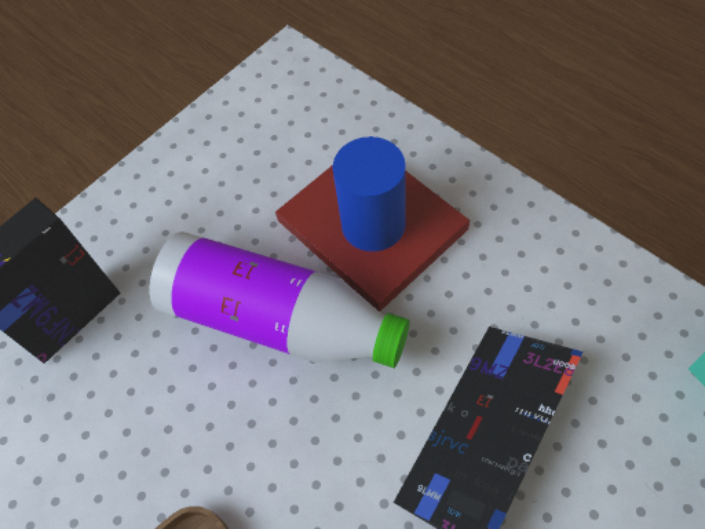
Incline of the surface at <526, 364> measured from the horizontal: 25°
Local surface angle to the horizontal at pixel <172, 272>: 22°
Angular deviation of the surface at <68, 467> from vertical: 90°
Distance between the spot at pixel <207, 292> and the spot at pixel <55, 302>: 9 cm
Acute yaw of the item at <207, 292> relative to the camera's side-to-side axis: 20°
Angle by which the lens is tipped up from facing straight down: 29°
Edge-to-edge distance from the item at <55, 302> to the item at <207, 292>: 4 cm
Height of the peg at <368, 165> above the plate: 6 cm
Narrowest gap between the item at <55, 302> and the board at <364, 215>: 12 cm
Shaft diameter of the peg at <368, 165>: 4 cm
